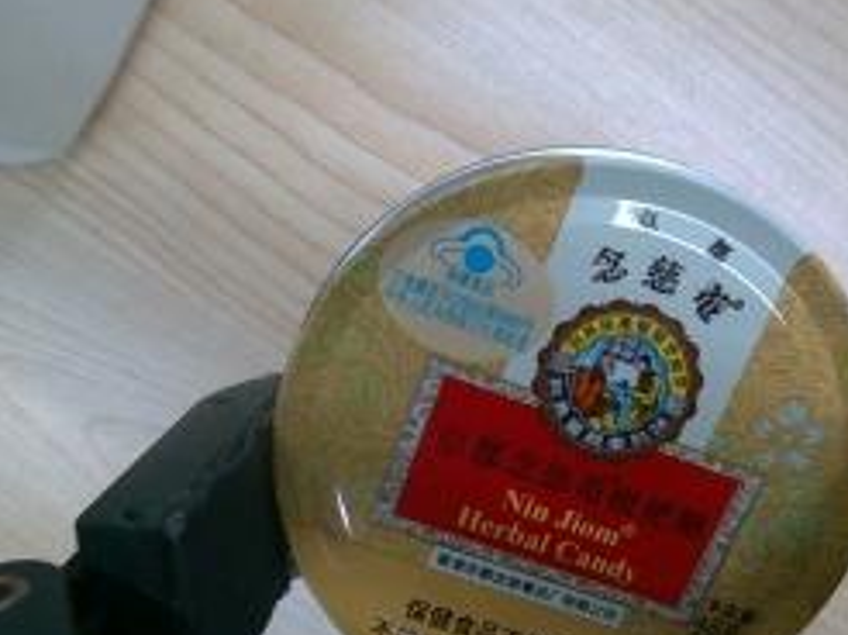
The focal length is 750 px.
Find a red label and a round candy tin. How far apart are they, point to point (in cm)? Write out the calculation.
Red label: pixel (611, 522), depth ~ 7.5 cm
Round candy tin: pixel (580, 422), depth ~ 7.2 cm
Offset across the image ~ 1.1 cm
Depth offset = 7.5 - 7.2 = 0.3 cm
Total distance = sqrt(offset across the image**2 + depth offset**2) = sqrt(1.1**2 + 0.3**2) = 1.1 cm
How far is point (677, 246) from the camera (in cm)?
6.8
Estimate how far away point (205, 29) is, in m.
0.175
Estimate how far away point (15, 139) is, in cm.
15.6
